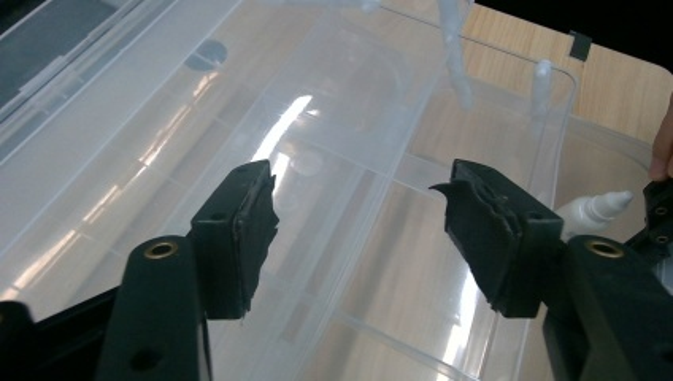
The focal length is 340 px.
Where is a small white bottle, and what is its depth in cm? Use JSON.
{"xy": [589, 211], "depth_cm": 26.2}
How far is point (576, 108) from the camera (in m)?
0.387
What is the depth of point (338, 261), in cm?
29.7
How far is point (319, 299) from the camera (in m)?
0.282
